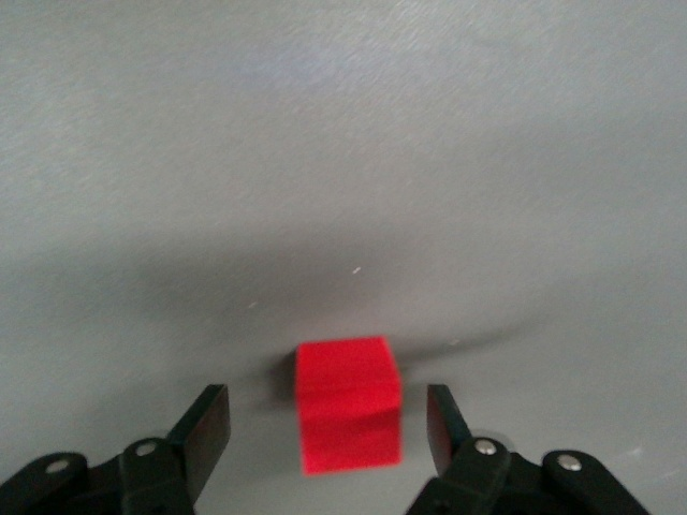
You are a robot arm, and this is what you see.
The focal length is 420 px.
Of the point at [178, 403] and the point at [337, 416], the one with the larger depth is the point at [178, 403].
In camera coordinates, the point at [32, 427] has a depth of 16.2 cm.
The camera depth at the point at [472, 401] is 18.0 cm.
The actual distance between the point at [537, 77] and the point at [32, 427] is close to 23.6 cm.
From where the picture was taken, the point at [588, 280] is about 17.3 cm away.
The actual distance between the point at [337, 416] and the point at [178, 403] is close to 7.1 cm.
